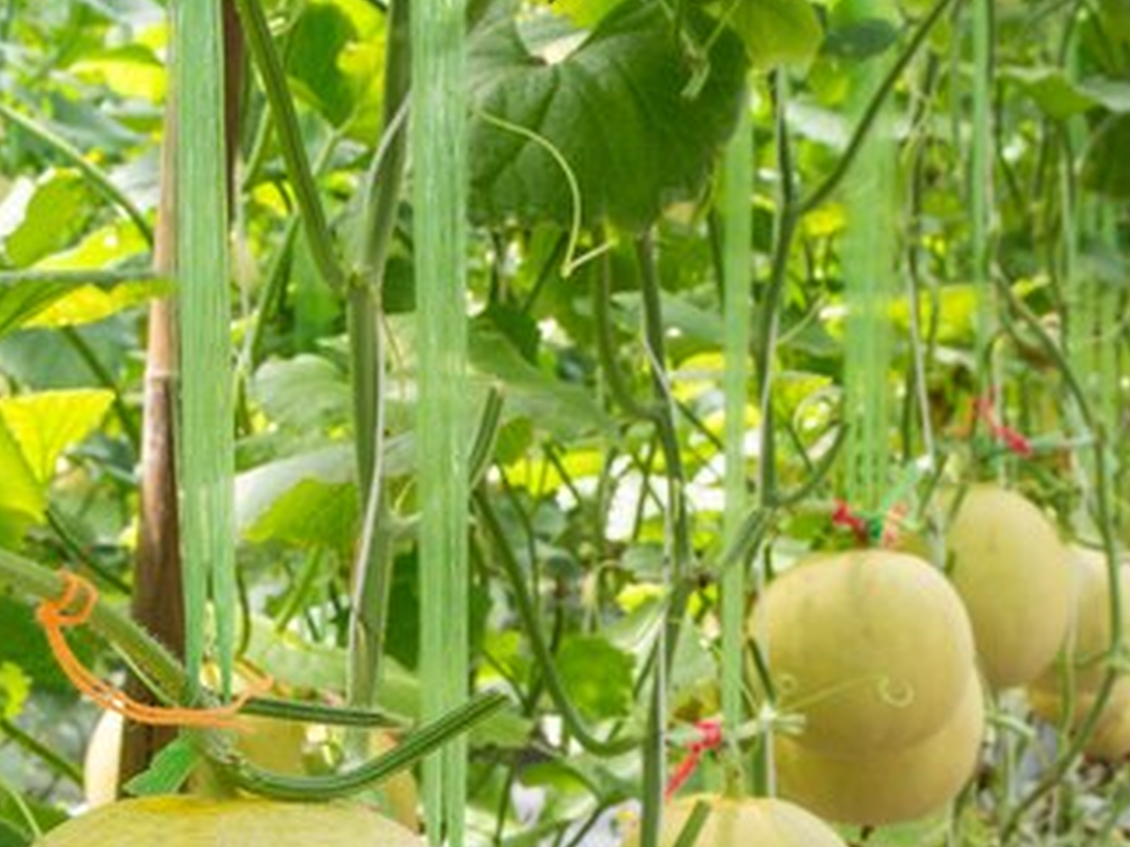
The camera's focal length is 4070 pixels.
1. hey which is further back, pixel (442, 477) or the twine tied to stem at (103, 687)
pixel (442, 477)
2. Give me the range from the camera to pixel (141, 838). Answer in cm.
about 111.8 centimeters
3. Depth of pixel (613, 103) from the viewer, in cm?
about 163.8 centimeters
